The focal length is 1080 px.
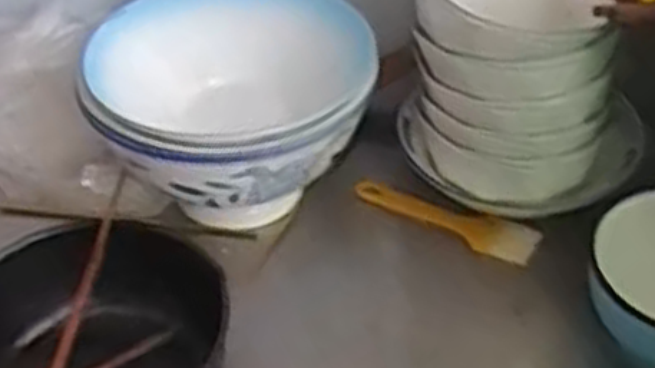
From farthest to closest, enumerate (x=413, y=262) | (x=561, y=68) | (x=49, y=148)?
1. (x=49, y=148)
2. (x=413, y=262)
3. (x=561, y=68)

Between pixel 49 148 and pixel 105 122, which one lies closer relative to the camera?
pixel 105 122

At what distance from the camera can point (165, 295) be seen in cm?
80.8

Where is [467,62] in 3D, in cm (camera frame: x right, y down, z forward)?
(10.3, -9.0, 79.7)

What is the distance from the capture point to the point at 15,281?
761 mm

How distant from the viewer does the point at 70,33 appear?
2.971 feet

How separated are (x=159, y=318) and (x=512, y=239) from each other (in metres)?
0.278

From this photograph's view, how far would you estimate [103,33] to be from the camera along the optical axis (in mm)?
882

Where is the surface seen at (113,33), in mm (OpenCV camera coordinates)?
(-176, -124, 886)

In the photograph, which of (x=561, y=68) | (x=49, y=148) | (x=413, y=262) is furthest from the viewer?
(x=49, y=148)

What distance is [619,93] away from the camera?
0.825 meters

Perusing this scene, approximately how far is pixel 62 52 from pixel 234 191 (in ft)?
0.752

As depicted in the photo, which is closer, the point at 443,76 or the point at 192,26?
the point at 443,76

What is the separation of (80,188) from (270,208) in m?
0.152

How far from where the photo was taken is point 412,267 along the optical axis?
848 mm

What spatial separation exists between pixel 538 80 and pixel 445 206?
0.155m

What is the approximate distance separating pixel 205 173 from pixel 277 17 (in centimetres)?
19.1

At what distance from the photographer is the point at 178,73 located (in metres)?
0.891

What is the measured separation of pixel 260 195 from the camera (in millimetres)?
813

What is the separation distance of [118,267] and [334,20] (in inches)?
10.85

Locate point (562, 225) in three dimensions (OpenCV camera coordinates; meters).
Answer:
(0.183, 0.032, 0.849)

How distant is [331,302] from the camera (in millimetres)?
838

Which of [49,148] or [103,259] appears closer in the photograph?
[103,259]
